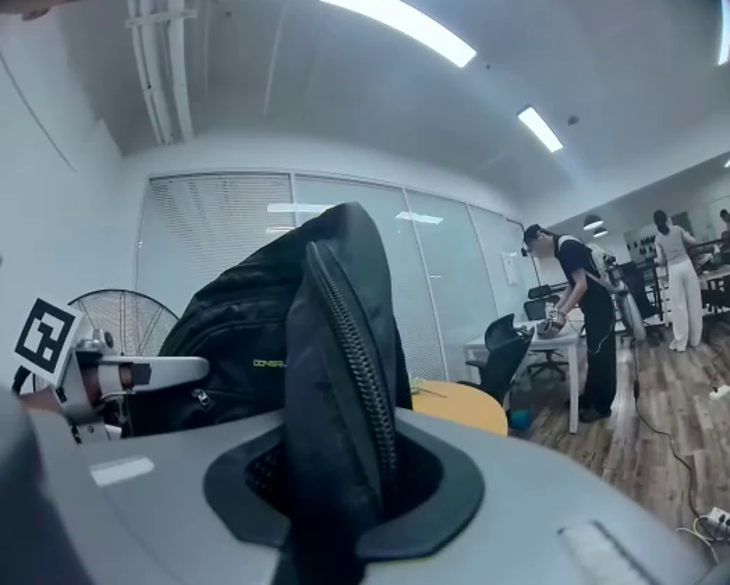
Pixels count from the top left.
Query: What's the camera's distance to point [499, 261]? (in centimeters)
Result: Estimated at 265.1 cm.
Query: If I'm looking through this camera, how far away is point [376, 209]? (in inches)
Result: Roughly 71.6 in from the viewpoint.
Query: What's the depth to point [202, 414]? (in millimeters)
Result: Approximately 139 mm.
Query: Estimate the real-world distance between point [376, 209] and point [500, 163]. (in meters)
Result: It's about 2.684 m.
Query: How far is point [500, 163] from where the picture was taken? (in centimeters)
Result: Depth: 282.0 cm.
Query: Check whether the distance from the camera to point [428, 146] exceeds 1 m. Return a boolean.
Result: true
